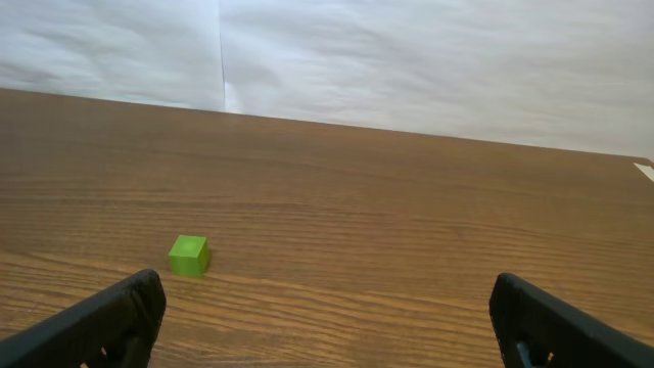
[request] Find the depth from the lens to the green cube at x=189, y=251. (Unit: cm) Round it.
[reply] 30 cm.
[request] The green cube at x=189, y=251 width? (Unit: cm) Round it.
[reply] 3 cm.
